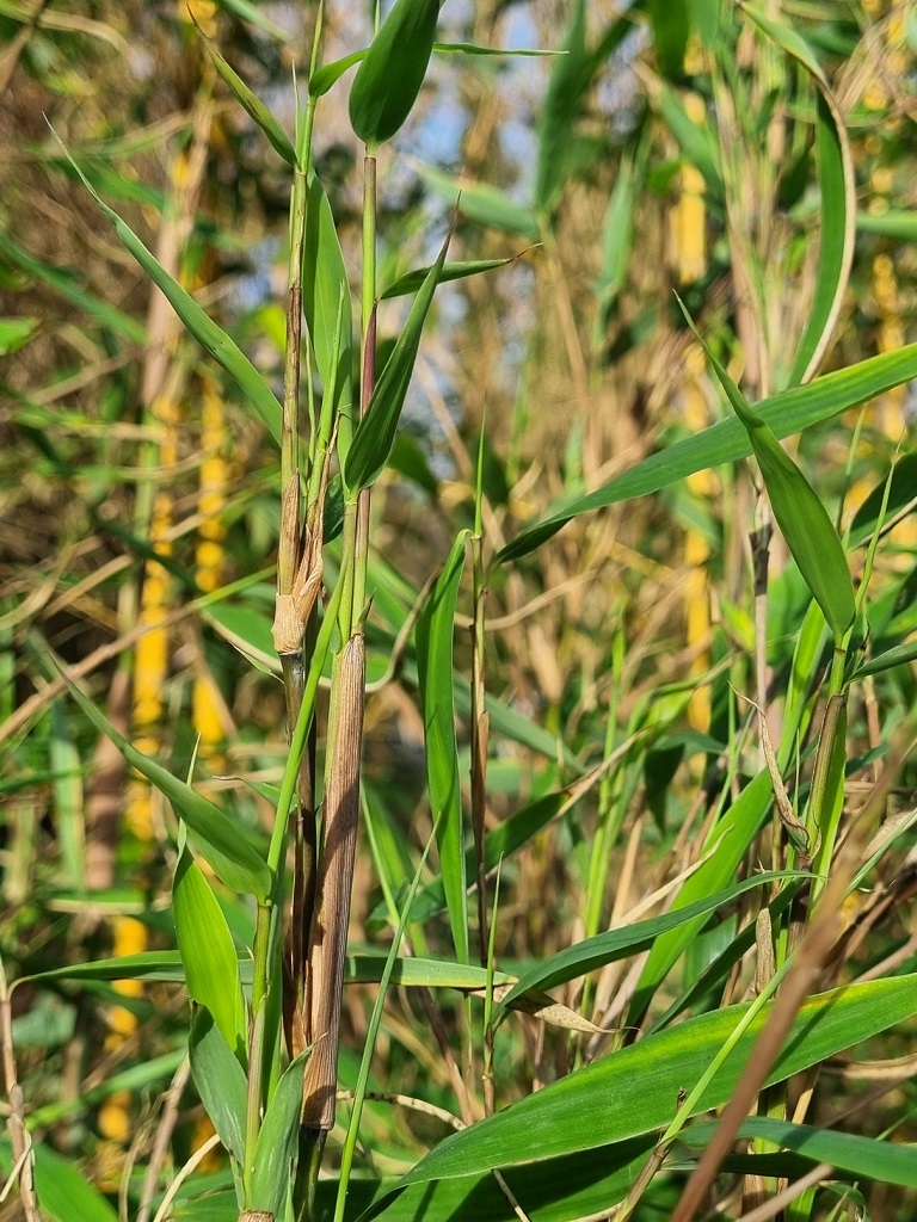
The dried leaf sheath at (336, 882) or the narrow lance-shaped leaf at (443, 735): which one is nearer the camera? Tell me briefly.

The dried leaf sheath, I think.

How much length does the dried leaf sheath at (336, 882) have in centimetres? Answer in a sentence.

I make the dried leaf sheath at (336, 882) about 15.4 cm.

